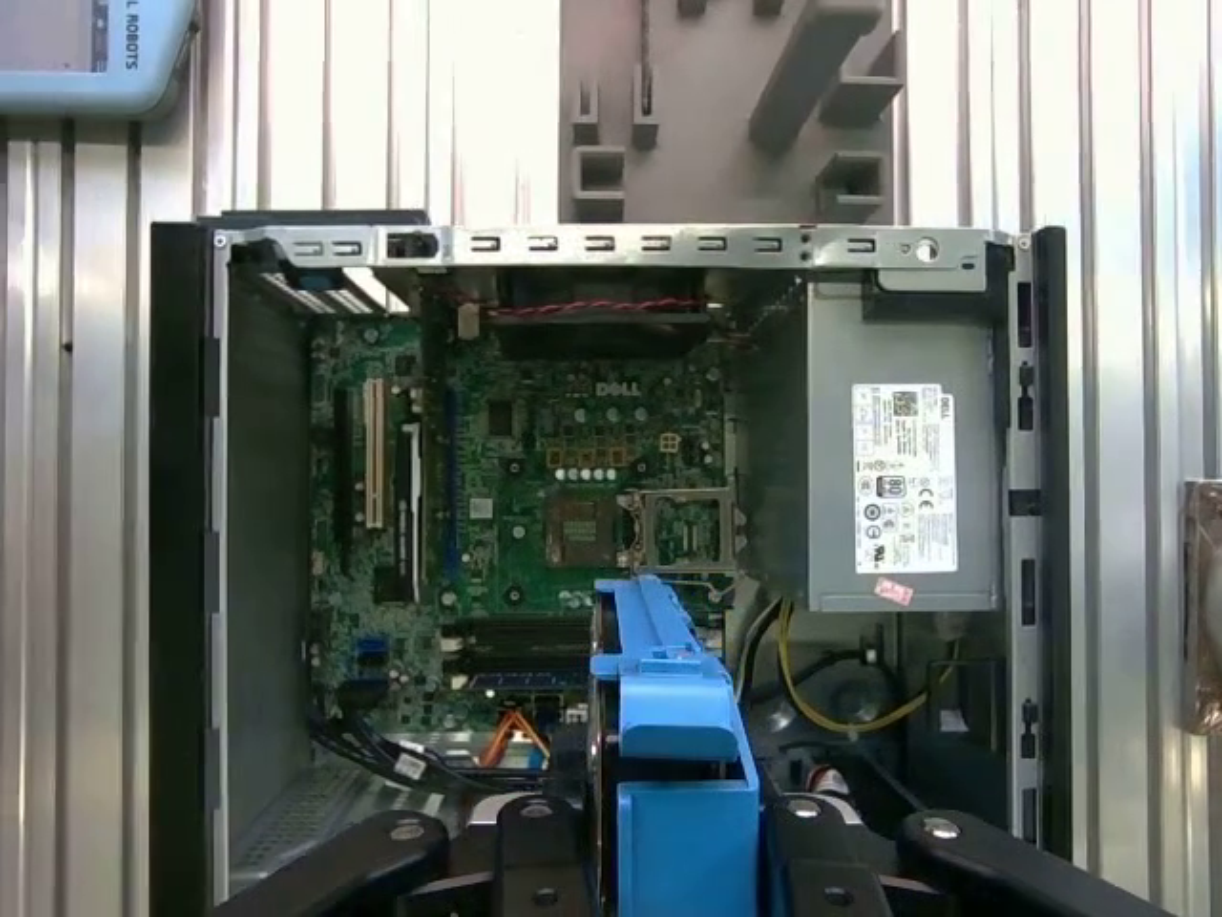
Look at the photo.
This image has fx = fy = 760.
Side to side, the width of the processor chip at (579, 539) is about 1.5 inches.
